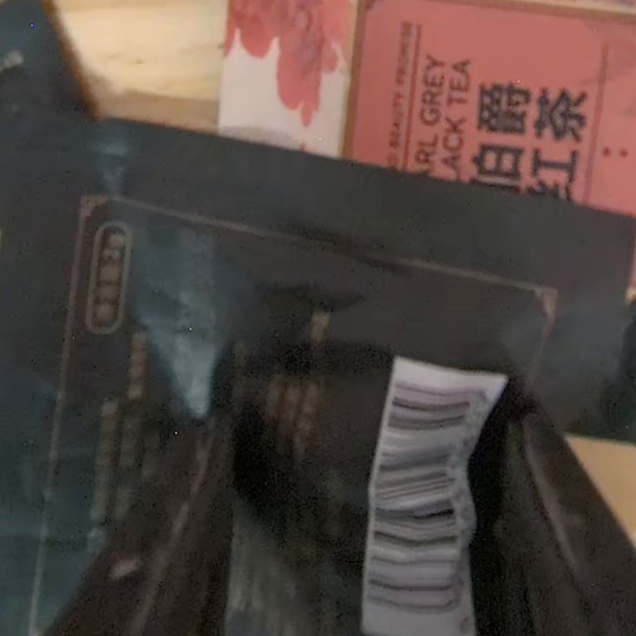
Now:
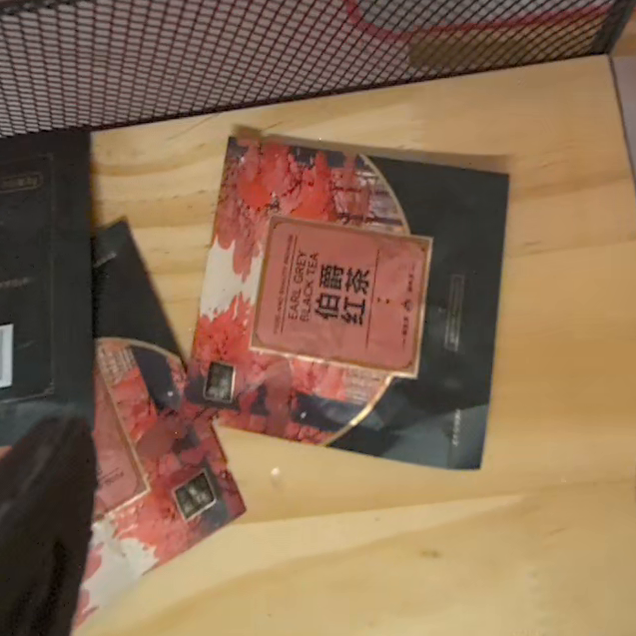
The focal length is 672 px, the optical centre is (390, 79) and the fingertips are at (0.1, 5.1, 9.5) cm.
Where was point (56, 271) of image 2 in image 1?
out of view
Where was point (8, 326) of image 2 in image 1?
out of view
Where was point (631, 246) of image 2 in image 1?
out of view
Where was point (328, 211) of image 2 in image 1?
out of view
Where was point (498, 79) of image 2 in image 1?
out of view
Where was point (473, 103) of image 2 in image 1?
out of view
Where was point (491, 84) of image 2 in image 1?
out of view
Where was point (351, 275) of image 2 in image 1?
[546, 104]
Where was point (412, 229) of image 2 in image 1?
out of view
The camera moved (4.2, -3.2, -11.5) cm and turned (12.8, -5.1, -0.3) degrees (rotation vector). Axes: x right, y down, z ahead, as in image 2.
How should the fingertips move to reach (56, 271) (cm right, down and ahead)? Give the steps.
Same point in image 1: out of view, so can't triangulate
Depth ≈ 21.1 cm
Right of the camera ≈ -10.5 cm
Down from the camera ≈ 5.6 cm
From the fingertips = (right, down, depth) - fingertips = (-10.5, 5.6, 21.1) - (0.1, 5.1, 9.5) = (-10.6, 0.5, 11.6) cm
Between the fingers? no
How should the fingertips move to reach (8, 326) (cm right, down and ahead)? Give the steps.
Same point in image 1: out of view, so can't triangulate
Depth ≈ 20.5 cm
Right of the camera ≈ -11.6 cm
Down from the camera ≈ 7.1 cm
From the fingertips = (right, down, depth) - fingertips = (-11.6, 7.1, 20.5) - (0.1, 5.1, 9.5) = (-11.7, 2.0, 11.0) cm
Between the fingers? no
